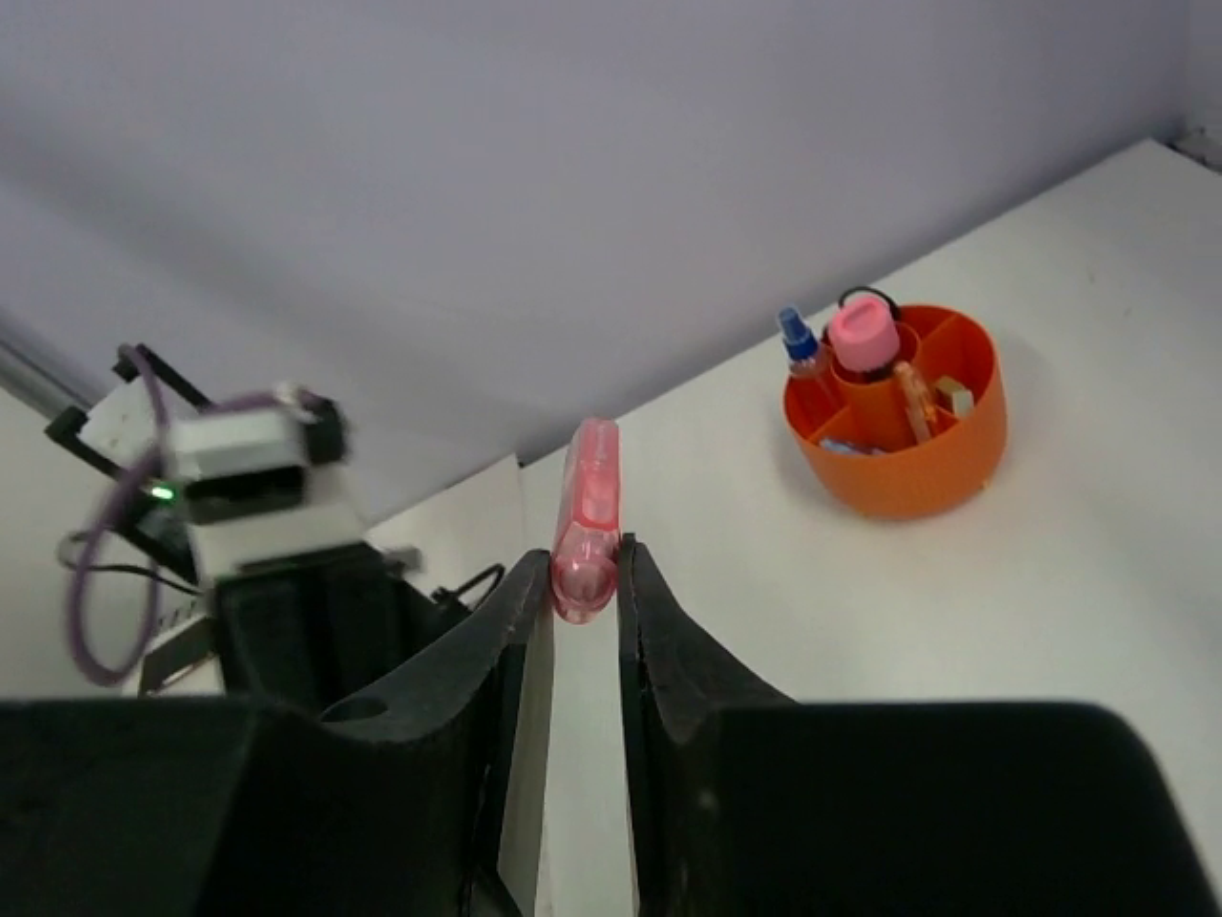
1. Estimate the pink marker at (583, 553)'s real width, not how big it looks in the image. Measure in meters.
0.012
